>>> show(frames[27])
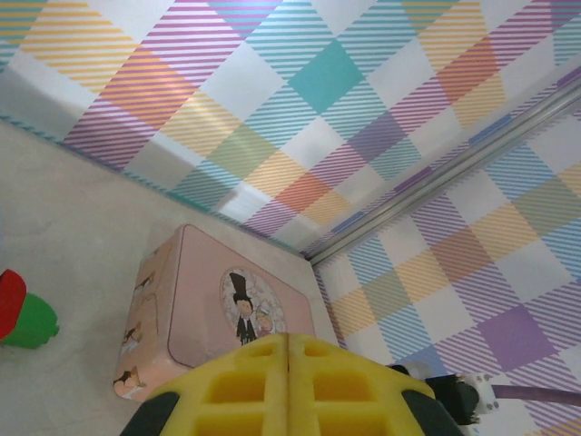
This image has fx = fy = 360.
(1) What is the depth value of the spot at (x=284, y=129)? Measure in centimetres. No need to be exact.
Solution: Approximately 57 centimetres.
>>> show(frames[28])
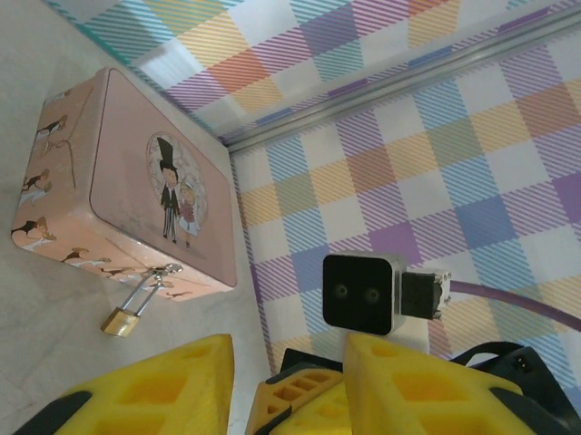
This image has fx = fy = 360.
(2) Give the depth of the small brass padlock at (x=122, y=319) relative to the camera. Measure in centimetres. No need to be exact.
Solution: Approximately 35 centimetres.
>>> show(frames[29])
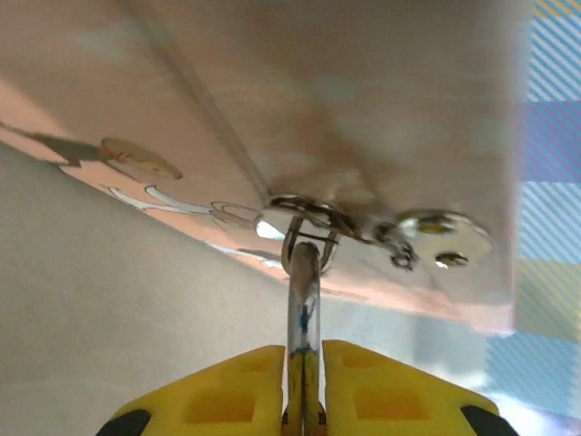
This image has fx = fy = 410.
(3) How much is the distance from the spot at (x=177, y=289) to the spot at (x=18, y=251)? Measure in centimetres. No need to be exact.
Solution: Approximately 5 centimetres.
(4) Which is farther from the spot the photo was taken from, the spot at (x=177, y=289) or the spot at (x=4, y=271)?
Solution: The spot at (x=177, y=289).
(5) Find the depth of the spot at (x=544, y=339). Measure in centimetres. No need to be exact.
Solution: Approximately 46 centimetres.
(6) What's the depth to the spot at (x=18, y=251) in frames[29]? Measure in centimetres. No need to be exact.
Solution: Approximately 9 centimetres.
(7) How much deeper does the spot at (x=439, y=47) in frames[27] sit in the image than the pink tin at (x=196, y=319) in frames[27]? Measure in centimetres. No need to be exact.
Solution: Approximately 18 centimetres.
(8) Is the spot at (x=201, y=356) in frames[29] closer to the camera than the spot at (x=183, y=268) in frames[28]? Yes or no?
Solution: Yes.
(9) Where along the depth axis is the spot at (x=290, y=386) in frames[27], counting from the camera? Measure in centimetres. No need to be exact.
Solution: Approximately 6 centimetres.
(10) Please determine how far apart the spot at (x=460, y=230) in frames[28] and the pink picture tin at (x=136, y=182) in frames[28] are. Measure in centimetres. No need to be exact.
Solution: Approximately 61 centimetres.
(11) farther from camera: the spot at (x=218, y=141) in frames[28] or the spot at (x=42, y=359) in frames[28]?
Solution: The spot at (x=218, y=141) in frames[28].
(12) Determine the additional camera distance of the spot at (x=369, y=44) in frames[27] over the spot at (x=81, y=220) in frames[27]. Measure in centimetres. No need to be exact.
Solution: Approximately 8 centimetres.
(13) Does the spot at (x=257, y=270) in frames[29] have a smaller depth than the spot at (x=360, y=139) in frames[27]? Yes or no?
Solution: Yes.
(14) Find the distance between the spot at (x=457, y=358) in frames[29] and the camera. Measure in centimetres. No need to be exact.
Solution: Approximately 51 centimetres.
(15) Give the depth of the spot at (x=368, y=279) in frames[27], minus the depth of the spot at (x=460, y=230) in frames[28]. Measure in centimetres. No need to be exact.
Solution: 12 centimetres.
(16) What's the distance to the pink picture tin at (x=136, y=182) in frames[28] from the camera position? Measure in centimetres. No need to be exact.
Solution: Approximately 34 centimetres.
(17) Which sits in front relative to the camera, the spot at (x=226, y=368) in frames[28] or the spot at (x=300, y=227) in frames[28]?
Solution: The spot at (x=226, y=368) in frames[28].
